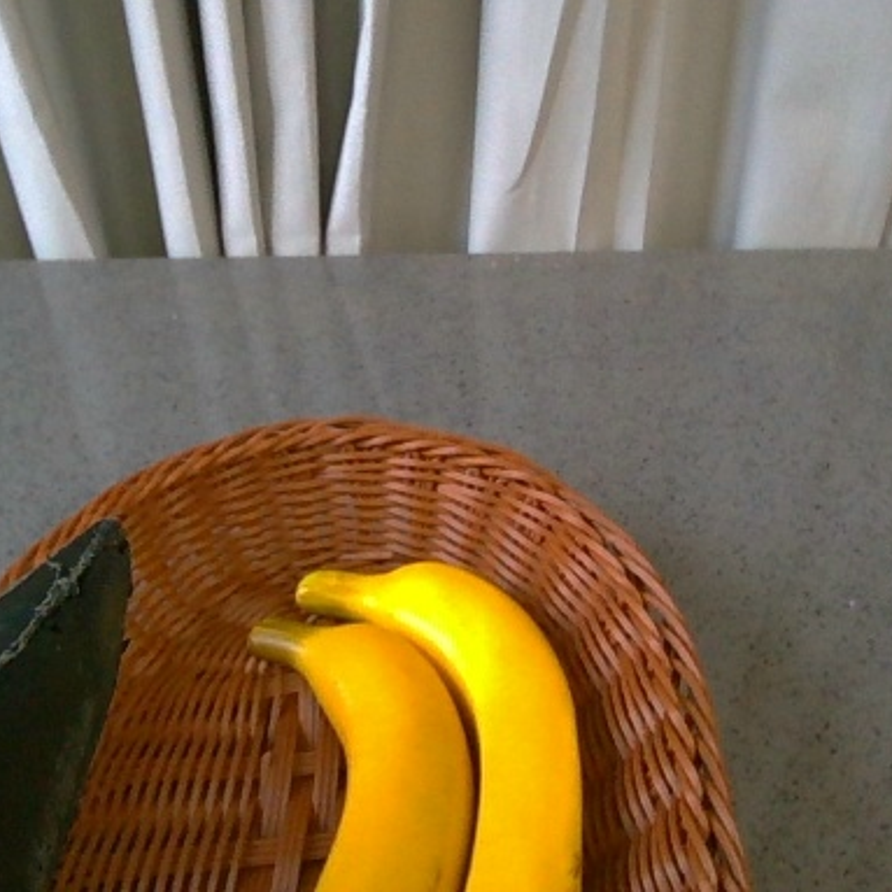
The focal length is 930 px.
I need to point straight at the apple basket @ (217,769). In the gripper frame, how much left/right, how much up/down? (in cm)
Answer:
8.3 cm left, 21.2 cm down
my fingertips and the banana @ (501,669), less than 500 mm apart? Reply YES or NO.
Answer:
YES
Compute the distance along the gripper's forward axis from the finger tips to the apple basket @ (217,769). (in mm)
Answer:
about 123 mm
